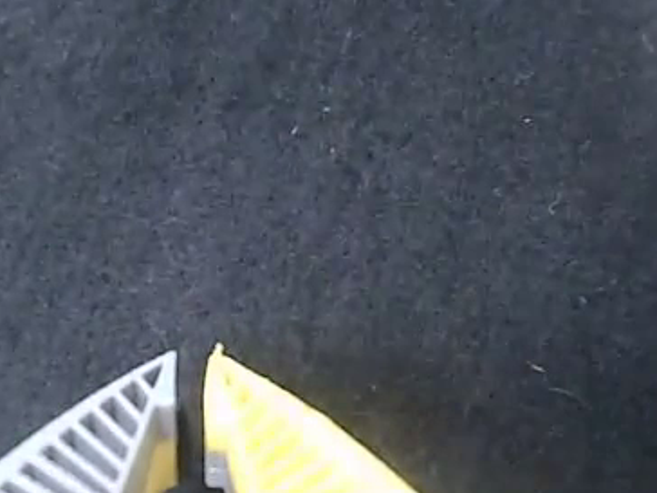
How far is the point at column 592, row 432 from where the picture was taken?
Answer:
143 mm or so.
How far off is the point at column 594, row 62 from whoever took this picture?
Answer:
About 153 mm from the camera.
i need the depth for the point at column 17, row 114
Answer:
144 mm from the camera.
Tell me the distance from the viewpoint to the point at column 468, row 304.
Answer:
It's 144 mm away.
